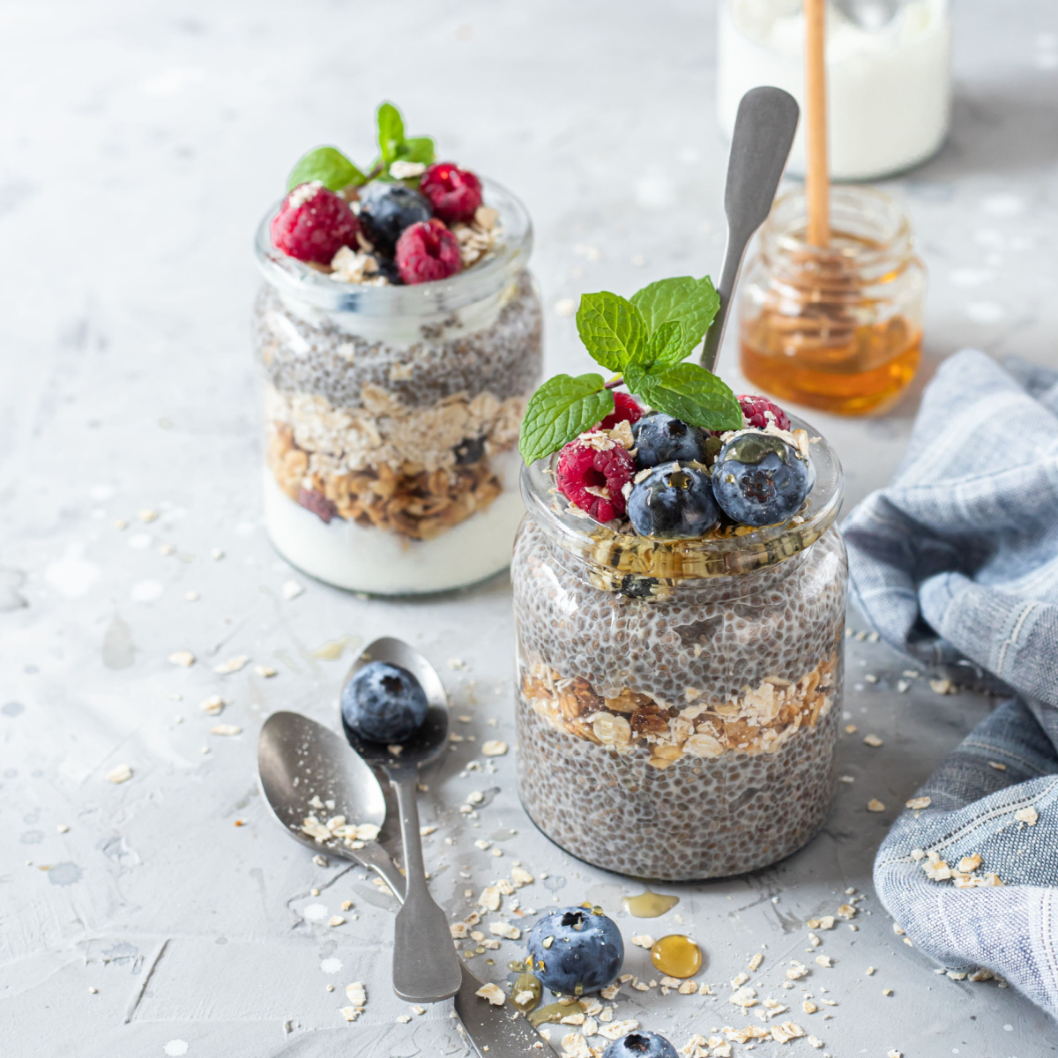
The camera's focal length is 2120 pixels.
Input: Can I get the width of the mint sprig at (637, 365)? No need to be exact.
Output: Maybe 5 centimetres.
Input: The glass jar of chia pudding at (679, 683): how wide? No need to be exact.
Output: Around 7 centimetres across.
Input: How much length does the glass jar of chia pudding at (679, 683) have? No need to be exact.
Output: About 10 centimetres, I think.
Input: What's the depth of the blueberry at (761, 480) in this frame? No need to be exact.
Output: Approximately 42 centimetres.
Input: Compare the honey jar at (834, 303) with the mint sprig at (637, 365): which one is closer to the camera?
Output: The mint sprig.
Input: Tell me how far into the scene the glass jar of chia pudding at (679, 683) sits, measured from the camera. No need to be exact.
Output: That's 44 centimetres.
